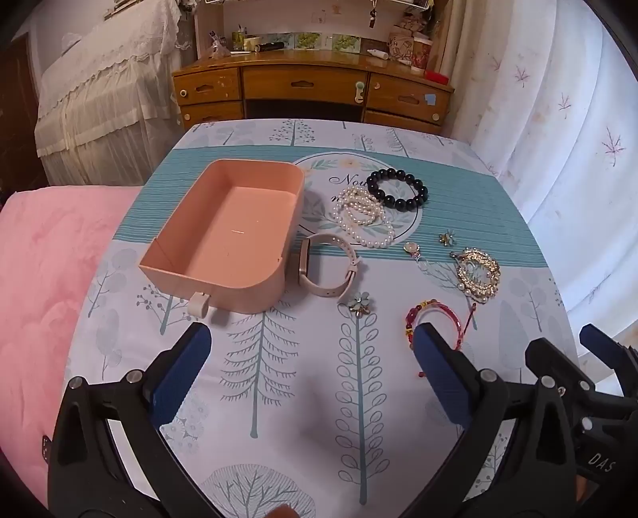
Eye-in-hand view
Query: Which direction on screen, down or up, brings the wooden dresser at (x=335, y=85) to the pink box at (x=222, y=245)?
Result: down
Query: What vertical direction in the picture is the wooden dresser at (x=335, y=85) from the pink watch at (x=319, y=238), up or down?
Result: up
Query: Which direction, right or left, would a robot push the wooden dresser at (x=335, y=85) to get it to the pink box at (x=222, y=245)?
Result: left
Query: How does the pink box at (x=222, y=245) compare with the wooden dresser at (x=335, y=85) in distance from the camera? Answer closer or farther.
Result: closer
Query: I need the pink box at (x=222, y=245) at the pink watch at (x=319, y=238). Do I move it left or right in the picture?
Result: right
Query: To end up at the pink watch at (x=319, y=238), does the wooden dresser at (x=335, y=85) have to move farther from the camera or closer to it?
Result: closer
